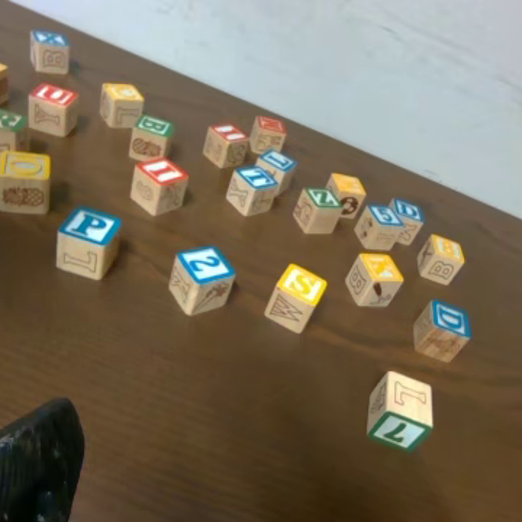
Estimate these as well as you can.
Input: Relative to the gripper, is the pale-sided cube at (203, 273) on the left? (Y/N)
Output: Y
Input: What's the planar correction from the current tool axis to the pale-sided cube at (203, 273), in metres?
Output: Shift 0.067 metres left and 0.061 metres down.
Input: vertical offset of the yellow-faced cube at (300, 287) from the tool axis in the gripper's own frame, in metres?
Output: It's 0.079 metres down in the gripper's frame.
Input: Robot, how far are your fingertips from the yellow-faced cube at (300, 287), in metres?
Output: The gap is 0.225 metres.
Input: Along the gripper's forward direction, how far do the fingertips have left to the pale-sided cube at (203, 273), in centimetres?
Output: Around 19.4 centimetres forward.
